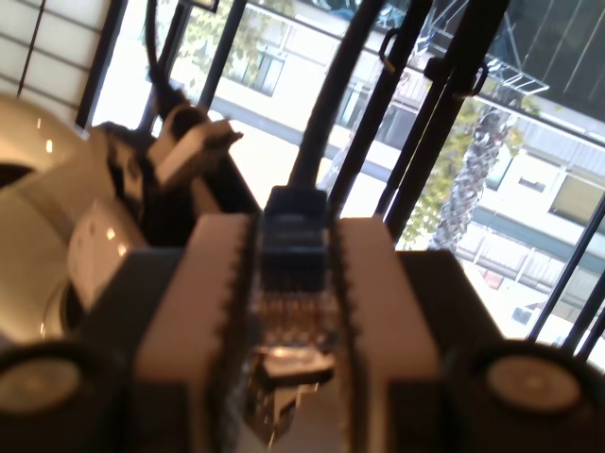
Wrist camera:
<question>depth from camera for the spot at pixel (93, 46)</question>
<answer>about 7.6 feet</answer>
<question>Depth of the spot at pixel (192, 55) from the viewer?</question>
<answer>about 8.8 feet</answer>
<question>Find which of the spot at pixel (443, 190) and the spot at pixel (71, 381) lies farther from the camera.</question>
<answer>the spot at pixel (443, 190)</answer>
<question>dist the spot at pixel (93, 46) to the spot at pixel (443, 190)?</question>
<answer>about 5.6 feet</answer>
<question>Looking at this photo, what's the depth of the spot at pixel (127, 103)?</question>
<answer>about 8.2 feet</answer>
